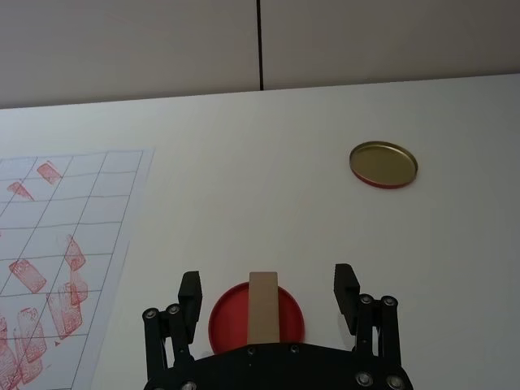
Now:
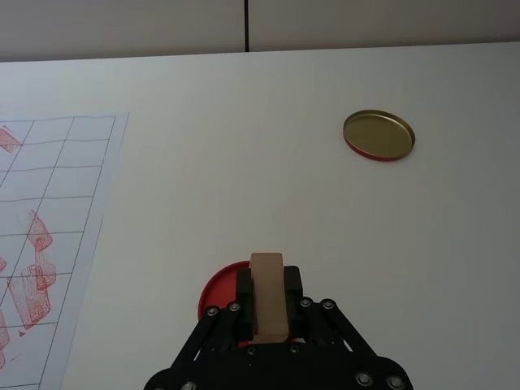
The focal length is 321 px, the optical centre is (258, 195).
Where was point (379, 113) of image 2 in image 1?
[384, 144]
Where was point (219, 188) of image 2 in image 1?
[234, 215]
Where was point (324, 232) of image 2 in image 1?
[330, 255]
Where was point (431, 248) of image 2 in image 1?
[434, 271]
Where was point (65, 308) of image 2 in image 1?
[94, 322]
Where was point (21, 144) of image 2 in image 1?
[61, 176]
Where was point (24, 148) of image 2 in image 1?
[64, 180]
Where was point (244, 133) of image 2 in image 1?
[257, 164]
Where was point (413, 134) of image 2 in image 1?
[416, 162]
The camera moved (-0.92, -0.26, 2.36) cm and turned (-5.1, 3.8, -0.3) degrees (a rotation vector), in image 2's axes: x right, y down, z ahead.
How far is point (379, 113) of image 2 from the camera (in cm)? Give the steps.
Match in image 1: (384, 144)
Lens distortion: small
Without the rotation = (384, 144) rotated by (5.1, -3.8, 0.3) degrees = (362, 116)
Parallax in x = 362 − 379 = -17 px
Pixels from centre = 362 − 258 = 104 px
Depth = (focal length × move right − pixels from centre × move ahead) / parallax = (321 × (-0.92) − 104 × 2.36) / (-17) = (-295.32 − 245.44) / (-17) = -540.76 / (-17) = 31.8 cm
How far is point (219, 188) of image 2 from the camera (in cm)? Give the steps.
Match in image 1: (234, 215)
Lens distortion: small
Without the rotation = (234, 215) rotated by (5.1, -3.8, 0.3) degrees = (212, 186)
Parallax in x = 212 − 219 = -7 px, too small to triangulate
Depth by eye ≈ 26.8 cm
